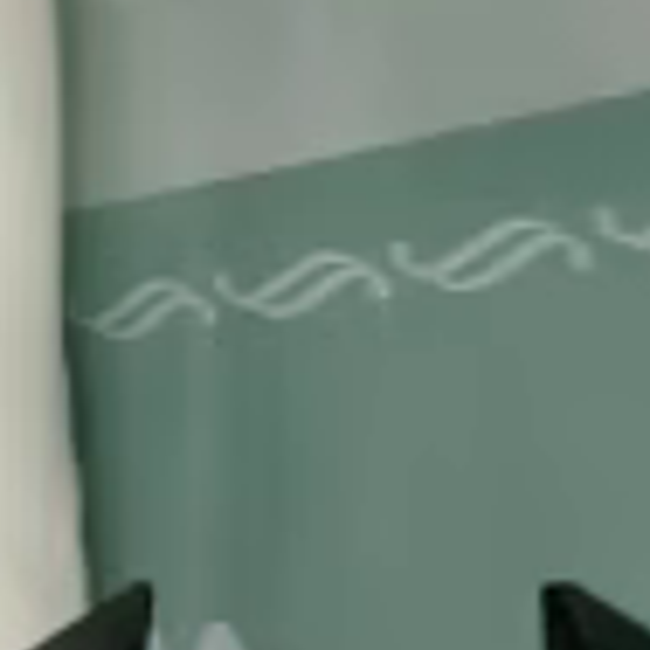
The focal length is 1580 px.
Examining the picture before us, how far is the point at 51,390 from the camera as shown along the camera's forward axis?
30.3 centimetres

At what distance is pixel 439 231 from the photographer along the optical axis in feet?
0.829

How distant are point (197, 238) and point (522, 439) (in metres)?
0.069

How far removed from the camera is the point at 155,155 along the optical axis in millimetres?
280

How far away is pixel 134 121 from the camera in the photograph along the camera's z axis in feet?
0.920

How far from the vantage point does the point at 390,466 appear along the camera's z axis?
0.265 metres

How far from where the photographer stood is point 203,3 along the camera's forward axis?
26.7cm

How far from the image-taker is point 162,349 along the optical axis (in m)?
0.288

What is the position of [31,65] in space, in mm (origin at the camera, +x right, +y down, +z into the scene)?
(-53, -47, 287)

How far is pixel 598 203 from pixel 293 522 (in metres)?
0.081

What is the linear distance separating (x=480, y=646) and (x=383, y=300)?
59mm

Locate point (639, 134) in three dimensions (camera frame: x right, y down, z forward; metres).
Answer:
(0.046, -0.028, 0.232)

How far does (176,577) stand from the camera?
0.968 ft

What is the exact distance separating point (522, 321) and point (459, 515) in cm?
3.5

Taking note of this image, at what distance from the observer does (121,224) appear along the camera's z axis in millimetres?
288

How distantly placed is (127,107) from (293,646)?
100 millimetres

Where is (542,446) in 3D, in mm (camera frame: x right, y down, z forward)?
(34, 19, 248)
